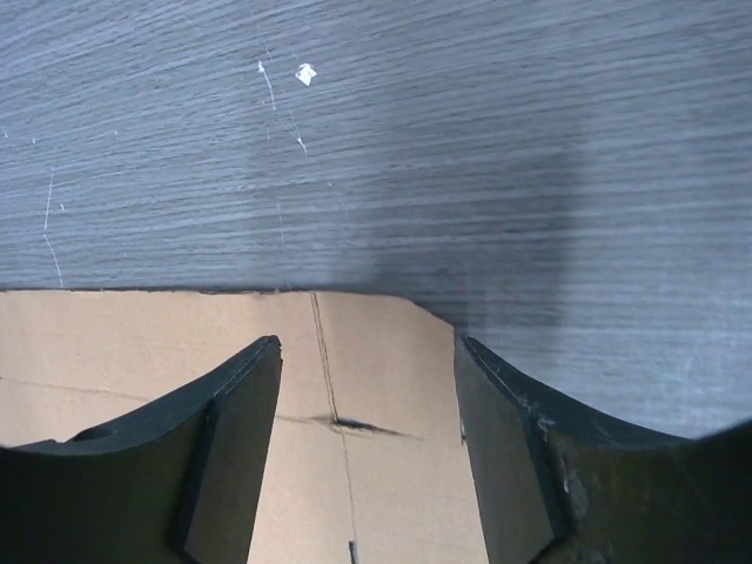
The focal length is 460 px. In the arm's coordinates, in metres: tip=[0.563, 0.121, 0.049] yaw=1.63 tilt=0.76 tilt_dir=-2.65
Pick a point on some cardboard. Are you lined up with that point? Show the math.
Cardboard: pixel (384, 488)
Where the gripper would land, going straight down: (393, 319)
Gap right in the picture: about -0.005 m
Gap up in the picture: about -0.078 m
Picture right, in the arm's axes = (cos(yaw), sin(yaw)) = (cos(1.63), sin(1.63)) = (-0.059, 0.998)
Picture up, in the arm's axes = (-sin(yaw), cos(yaw)) = (-0.998, -0.059)
Move = gap right * picture right + gap up * picture up = -0.005 * (-0.059, 0.998) + (-0.078) * (-0.998, -0.059) = (0.078, 0.000) m
Goal = tip + move = (0.563, 0.121) + (0.078, 0.000) = (0.641, 0.121) m
Length of the move = sqrt(0.078^2 + 0.000^2) = 0.078 m
Lined up (within 0.02 m)? 0.078 >= 0.02, so no
